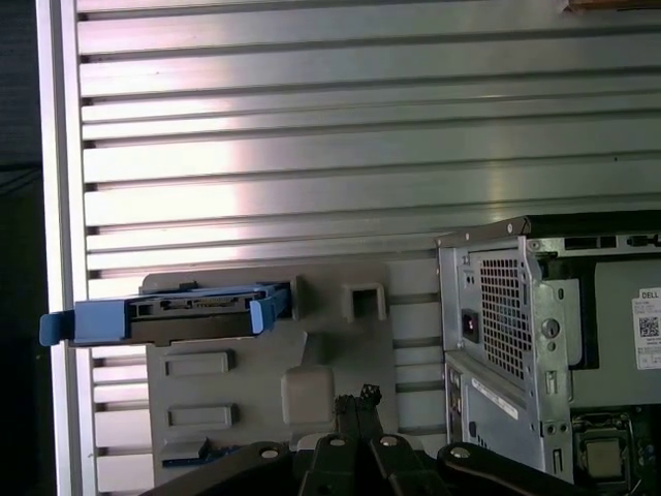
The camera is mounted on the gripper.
**Question:** depth from camera for the spot at (314, 277)
[a] 25.7cm
[b] 36.5cm
**Answer:** b

**Question:** depth from camera for the spot at (632, 450)
[a] 10.2cm
[b] 34.7cm
[c] 23.0cm
[d] 15.3cm
**Answer:** b

**Question:** depth from camera for the spot at (450, 61)
[a] 37.7cm
[b] 20.3cm
**Answer:** a

